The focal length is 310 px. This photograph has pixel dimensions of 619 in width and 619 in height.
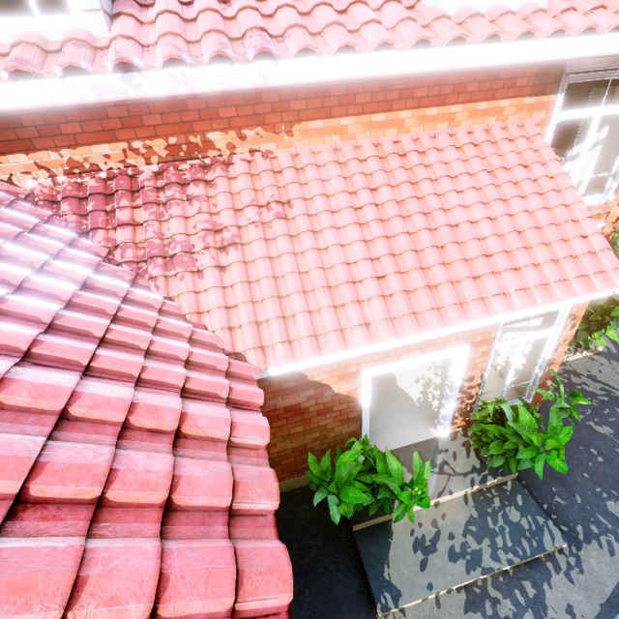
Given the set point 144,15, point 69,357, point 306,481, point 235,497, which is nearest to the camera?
point 235,497

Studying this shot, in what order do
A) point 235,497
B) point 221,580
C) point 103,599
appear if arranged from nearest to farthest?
point 103,599
point 221,580
point 235,497

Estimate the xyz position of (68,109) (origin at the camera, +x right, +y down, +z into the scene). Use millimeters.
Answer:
(-3032, -2509, 3889)

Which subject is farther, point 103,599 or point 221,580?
point 221,580

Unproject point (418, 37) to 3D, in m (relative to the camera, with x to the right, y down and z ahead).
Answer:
(1.33, -3.32, 3.78)

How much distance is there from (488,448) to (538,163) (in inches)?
180

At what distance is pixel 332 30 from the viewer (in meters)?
3.80

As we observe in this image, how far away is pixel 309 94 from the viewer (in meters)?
4.41

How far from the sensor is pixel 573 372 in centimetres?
743

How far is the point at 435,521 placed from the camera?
4949 mm

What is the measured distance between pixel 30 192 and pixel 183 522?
460 cm

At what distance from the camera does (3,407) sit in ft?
6.42

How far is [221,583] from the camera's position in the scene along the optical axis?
1.75m

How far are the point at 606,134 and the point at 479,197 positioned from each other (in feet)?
16.8

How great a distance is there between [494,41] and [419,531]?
7558 millimetres

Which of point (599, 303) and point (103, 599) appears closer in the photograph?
point (103, 599)

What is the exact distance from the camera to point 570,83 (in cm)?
533

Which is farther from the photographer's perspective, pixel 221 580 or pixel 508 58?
pixel 508 58

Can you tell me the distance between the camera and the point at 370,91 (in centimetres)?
457

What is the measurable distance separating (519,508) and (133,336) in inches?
245

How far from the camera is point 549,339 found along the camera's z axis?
5309 mm

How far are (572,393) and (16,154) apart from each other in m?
8.38

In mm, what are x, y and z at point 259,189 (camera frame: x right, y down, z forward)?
(-719, -1739, 4469)
